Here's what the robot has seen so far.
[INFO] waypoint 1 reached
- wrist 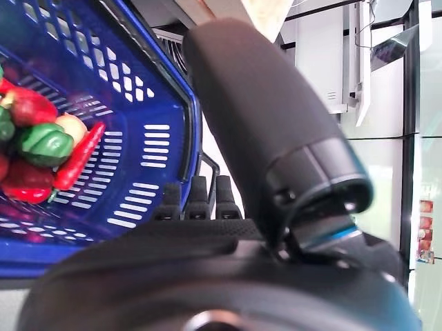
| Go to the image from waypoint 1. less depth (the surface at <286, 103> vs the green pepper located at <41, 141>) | The surface at <286, 103> |
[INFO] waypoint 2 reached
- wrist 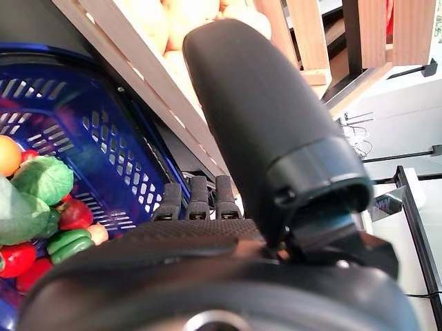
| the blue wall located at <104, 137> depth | 403 mm |
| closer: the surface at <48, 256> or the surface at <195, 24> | The surface at <195, 24> |
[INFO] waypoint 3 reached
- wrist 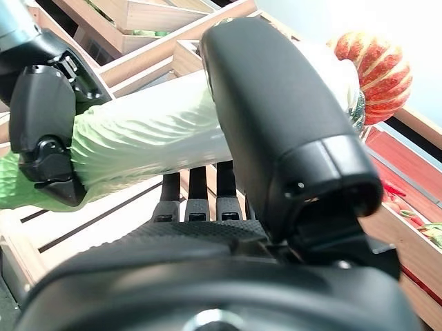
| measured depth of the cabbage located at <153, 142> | 155 mm |
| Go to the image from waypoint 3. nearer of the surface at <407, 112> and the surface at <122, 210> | The surface at <122, 210> |
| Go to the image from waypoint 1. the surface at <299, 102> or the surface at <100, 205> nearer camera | The surface at <299, 102> |
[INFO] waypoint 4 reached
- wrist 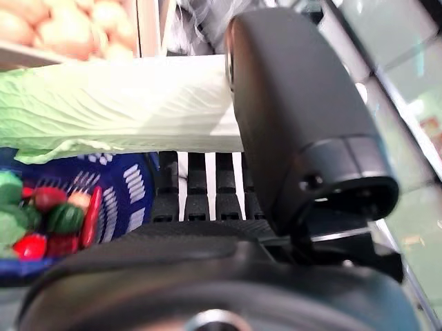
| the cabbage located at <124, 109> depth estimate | 168 mm |
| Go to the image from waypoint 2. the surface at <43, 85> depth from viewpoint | 302 mm |
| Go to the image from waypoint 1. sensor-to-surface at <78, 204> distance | 392 mm |
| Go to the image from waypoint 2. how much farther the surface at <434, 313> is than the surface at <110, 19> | 1123 mm |
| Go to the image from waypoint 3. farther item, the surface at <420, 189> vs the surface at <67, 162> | The surface at <420, 189> |
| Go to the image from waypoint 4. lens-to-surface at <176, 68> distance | 165 mm |
